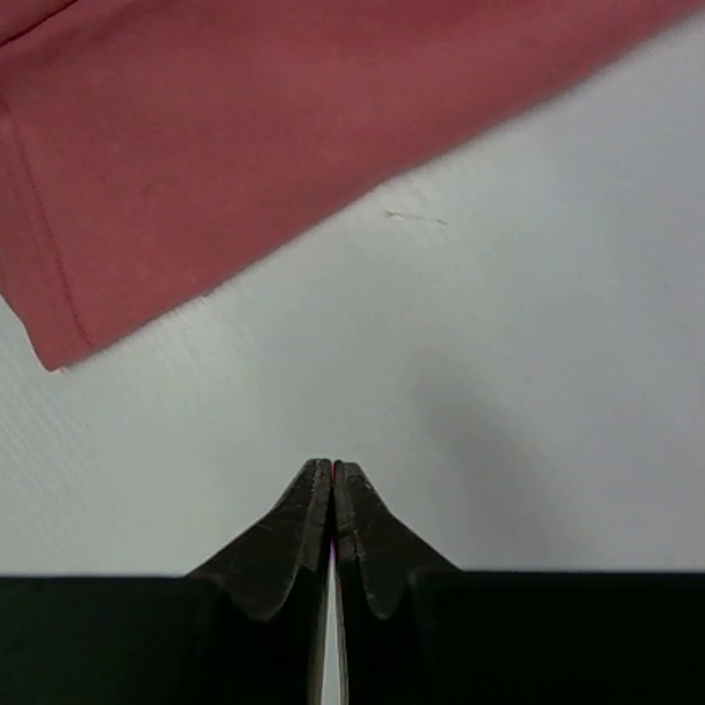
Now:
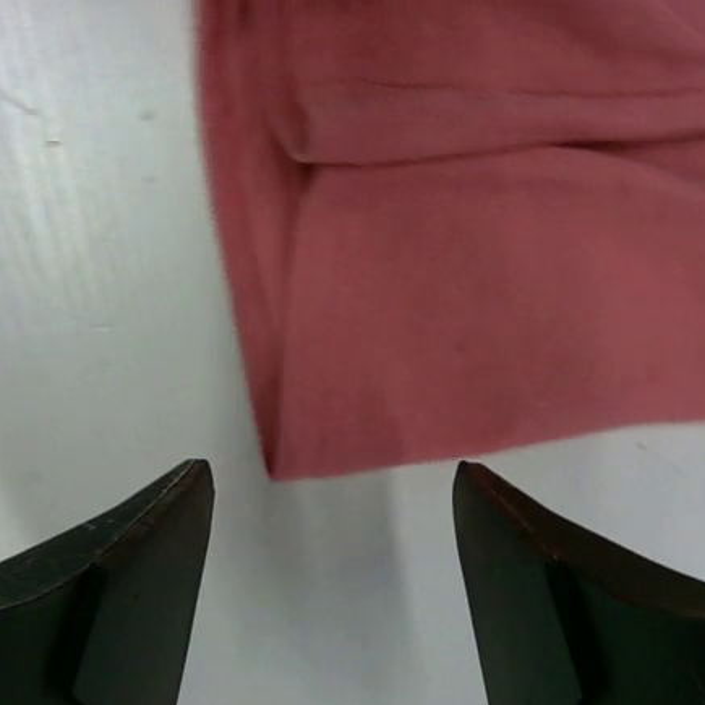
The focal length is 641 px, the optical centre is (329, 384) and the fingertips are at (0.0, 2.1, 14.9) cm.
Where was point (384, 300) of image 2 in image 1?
[62, 180]
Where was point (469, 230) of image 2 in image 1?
[97, 88]
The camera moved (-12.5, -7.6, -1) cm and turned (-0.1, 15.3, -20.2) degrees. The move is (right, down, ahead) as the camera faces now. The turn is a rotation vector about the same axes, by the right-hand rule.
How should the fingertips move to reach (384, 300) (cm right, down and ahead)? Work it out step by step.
Match in image 1: (62, 180)
Lens distortion: small
Corrected for the turn = (62, 180) rotated by (0.1, -15.3, 20.2) degrees = (-58, 24)
Parallax in x = -58 - 384 = -442 px
Pixels from centre = -58 - 329 = -387 px
Depth = (focal length × move right - pixels from centre × move ahead) / parallax = (641 × (-12.5) - (-387) × (-1)) / (-442) = (-8012.5 - 387) / (-442) = -8399.5 / (-442) = 19.0 cm
Right of the camera = (x - centre x) × depth / focal length = (384 - 329) × 19.0 / 641 = 1.6 cm
Down from the camera = (y - centre y) × depth / focal length = (300 - 384) × 19.0 / 641 = -2.5 cm
Offset = (right, down, depth) - fingertips = (1.6, -2.5, 19.0) - (0.0, 2.1, 14.9) = (1.6, -4.6, 4.1) cm
Between the fingers? no
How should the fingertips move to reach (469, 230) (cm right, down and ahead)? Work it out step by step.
Match in image 1: (97, 88)
Lens distortion: small
Corrected for the turn = (97, 88) rotated by (0.1, -15.3, 20.2) degrees = (22, -51)
Parallax in x = 22 - 469 = -447 px
Pixels from centre = 22 - 329 = -307 px
Depth = (focal length × move right - pixels from centre × move ahead) / parallax = (641 × (-12.5) - (-307) × (-1)) / (-447) = (-8012.5 - 307) / (-447) = -8319.5 / (-447) = 18.6 cm
Right of the camera = (x - centre x) × depth / focal length = (469 - 329) × 18.6 / 641 = 4.1 cm
Down from the camera = (y - centre y) × depth / focal length = (230 - 384) × 18.6 / 641 = -4.5 cm
Offset = (right, down, depth) - fingertips = (4.1, -4.5, 18.6) - (0.0, 2.1, 14.9) = (4.1, -6.6, 3.7) cm
Between the fingers? no
